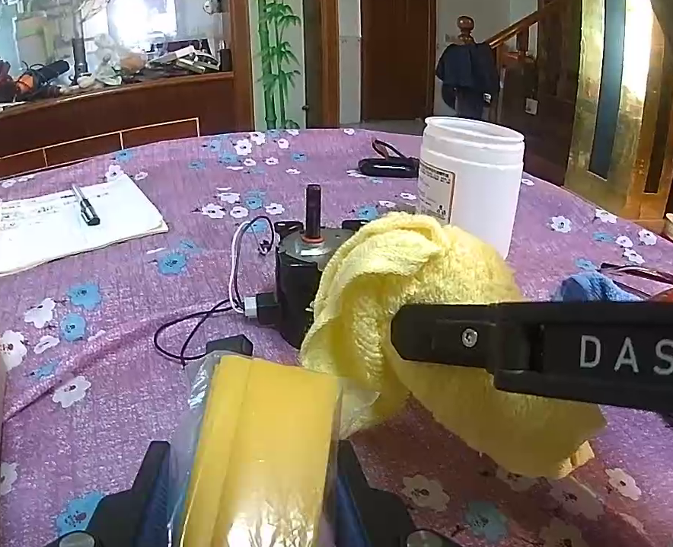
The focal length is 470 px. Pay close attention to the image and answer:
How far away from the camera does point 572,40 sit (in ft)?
10.069

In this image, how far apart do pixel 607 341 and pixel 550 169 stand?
130.39 inches

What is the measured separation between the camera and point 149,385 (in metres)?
0.225

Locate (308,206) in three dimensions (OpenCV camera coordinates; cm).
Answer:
(-1.4, -3.6, 24.8)

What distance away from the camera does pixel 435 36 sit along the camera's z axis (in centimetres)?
467.0

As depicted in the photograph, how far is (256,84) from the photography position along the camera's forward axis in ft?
4.341

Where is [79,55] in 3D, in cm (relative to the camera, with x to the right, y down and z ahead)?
(-66.5, -62.5, 104.6)

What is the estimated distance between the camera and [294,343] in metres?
0.262

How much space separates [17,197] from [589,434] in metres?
0.594

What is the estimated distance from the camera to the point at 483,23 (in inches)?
180.69

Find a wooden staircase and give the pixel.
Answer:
(534, 39)

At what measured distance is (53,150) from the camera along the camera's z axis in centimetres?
98.3

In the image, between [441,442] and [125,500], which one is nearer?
[125,500]

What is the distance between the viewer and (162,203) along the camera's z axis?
45.7cm

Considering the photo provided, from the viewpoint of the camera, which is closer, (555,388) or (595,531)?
(555,388)

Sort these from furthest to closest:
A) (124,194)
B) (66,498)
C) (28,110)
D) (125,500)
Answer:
(28,110) > (124,194) > (66,498) > (125,500)

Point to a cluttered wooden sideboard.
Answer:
(39, 123)

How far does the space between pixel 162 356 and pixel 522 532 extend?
0.206m

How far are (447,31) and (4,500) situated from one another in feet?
17.891

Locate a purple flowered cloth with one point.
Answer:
(131, 305)
